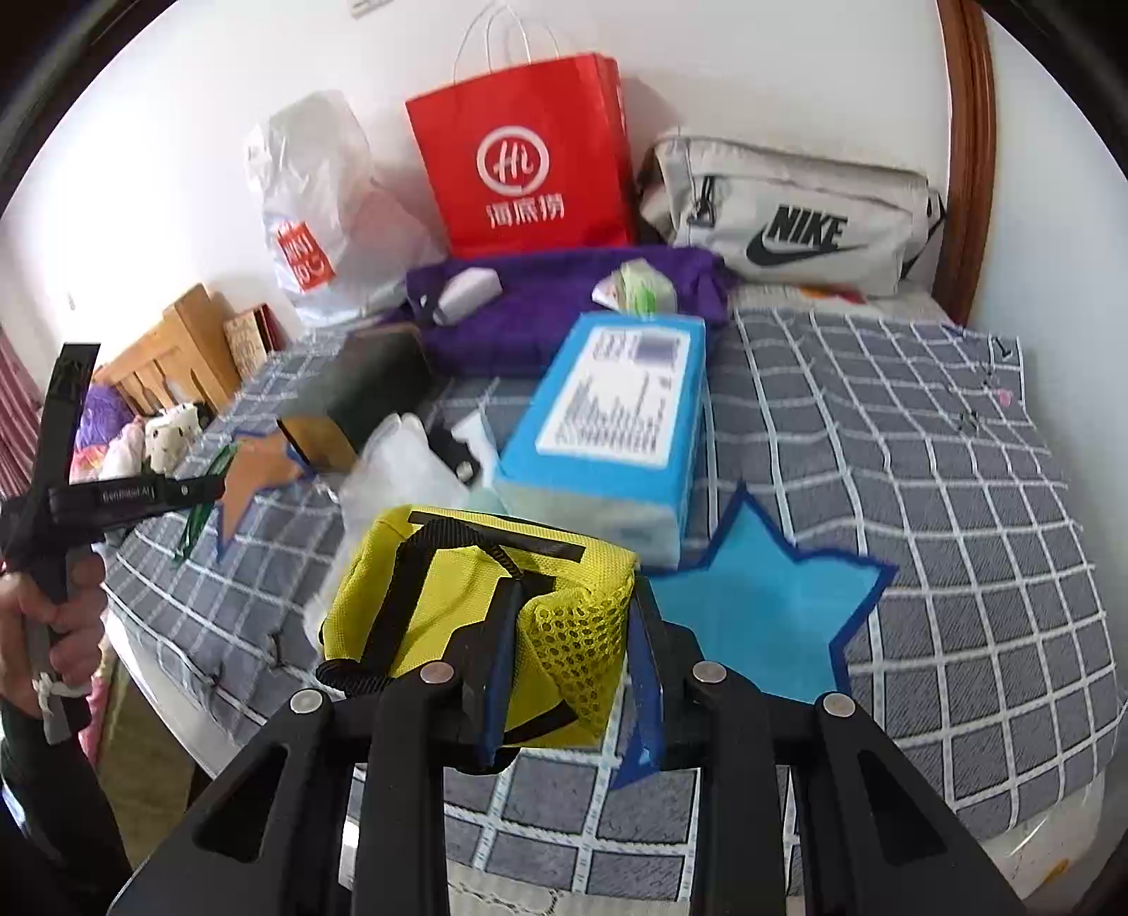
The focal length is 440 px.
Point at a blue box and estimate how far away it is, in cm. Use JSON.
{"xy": [597, 459], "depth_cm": 20.0}
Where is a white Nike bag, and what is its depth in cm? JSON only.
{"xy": [785, 218], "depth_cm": 35.6}
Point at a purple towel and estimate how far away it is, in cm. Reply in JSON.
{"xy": [534, 323], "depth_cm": 40.5}
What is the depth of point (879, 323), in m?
0.346
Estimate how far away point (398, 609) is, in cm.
13.1
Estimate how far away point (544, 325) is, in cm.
40.1
